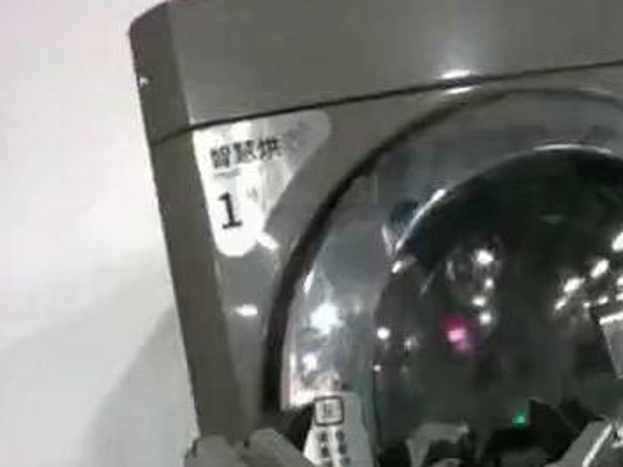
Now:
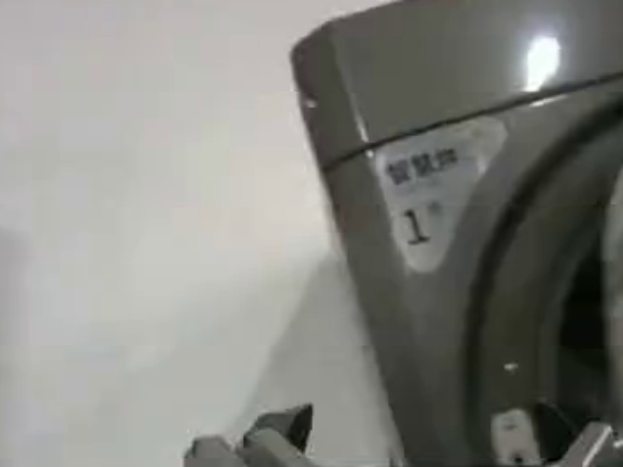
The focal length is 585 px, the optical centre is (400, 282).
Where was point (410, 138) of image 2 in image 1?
[235, 124]
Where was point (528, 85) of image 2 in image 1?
[361, 85]
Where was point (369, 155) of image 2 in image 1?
[193, 137]
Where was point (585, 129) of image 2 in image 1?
[410, 132]
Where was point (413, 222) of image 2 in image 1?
[228, 207]
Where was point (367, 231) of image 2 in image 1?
[183, 213]
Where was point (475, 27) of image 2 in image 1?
[316, 23]
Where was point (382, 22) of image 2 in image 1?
[222, 7]
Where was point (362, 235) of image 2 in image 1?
[178, 216]
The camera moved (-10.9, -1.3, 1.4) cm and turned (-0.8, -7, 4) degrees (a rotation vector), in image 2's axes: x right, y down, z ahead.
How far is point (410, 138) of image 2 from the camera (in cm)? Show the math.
Match in image 1: (235, 124)
Lens distortion: small
Corrected for the turn = (235, 124) rotated by (0.8, 7, -4) degrees = (299, 129)
Parallax in x = 299 − 410 = -111 px
Pixels from centre = 299 − 400 = -101 px
Depth = (focal length × move right − pixels from centre × move ahead) / parallax = (585 × (-10.9) − (-101) × 1.4) / (-111) = (-6376.5 − (-141.4)) / (-111) = -6235.1 / (-111) = 56.2 cm
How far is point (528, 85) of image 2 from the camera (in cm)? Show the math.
Match in image 1: (361, 85)
Lens distortion: small
Corrected for the turn = (361, 85) rotated by (0.8, 7, -4) degrees = (419, 77)
Parallax in x = 419 − 528 = -109 px
Pixels from centre = 419 − 400 = 19 px
Depth = (focal length × move right − pixels from centre × move ahead) / parallax = (585 × (-10.9) − 19 × 1.4) / (-109) = (-6376.5 − 26.6) / (-109) = -6403.1 / (-109) = 58.7 cm
